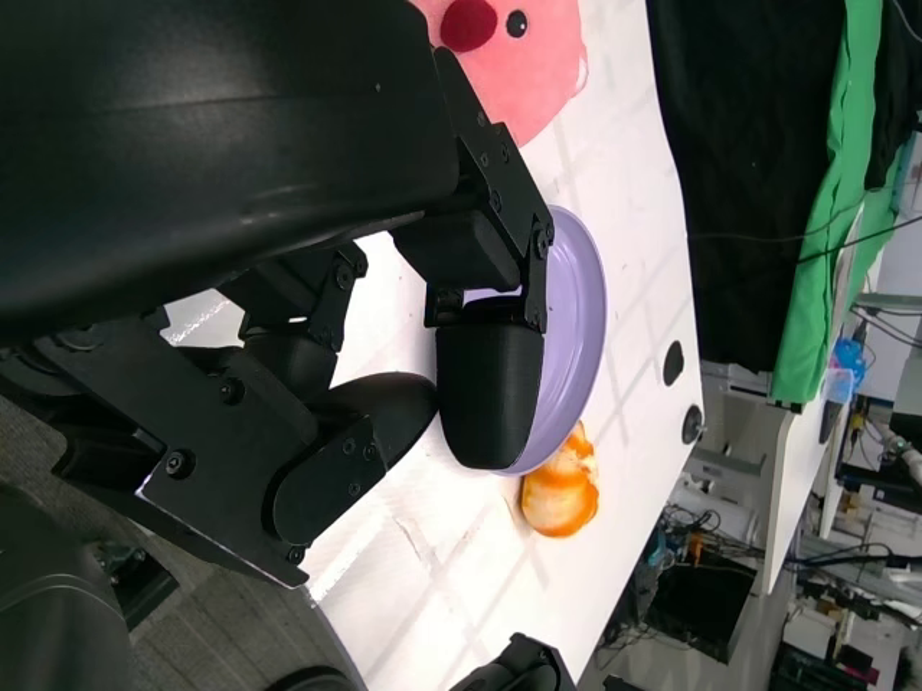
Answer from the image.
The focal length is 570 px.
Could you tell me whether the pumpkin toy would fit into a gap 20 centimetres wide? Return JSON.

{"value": true}

